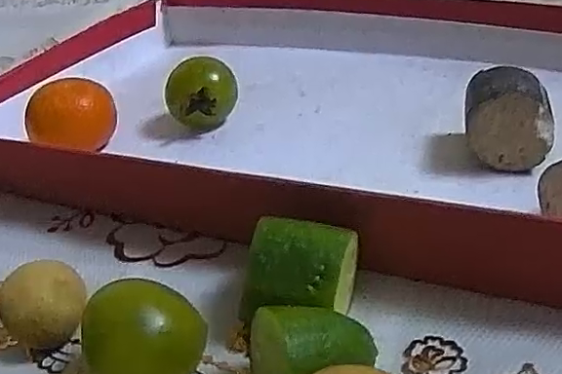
> Estimate the green tomato seen at (200, 87)'s real width, not how big it looks in the image.
Best guess: 1.3 inches.
> What's the z-distance of the green tomato seen at (200, 87) from the camera?
Somewhere near 12.6 inches.
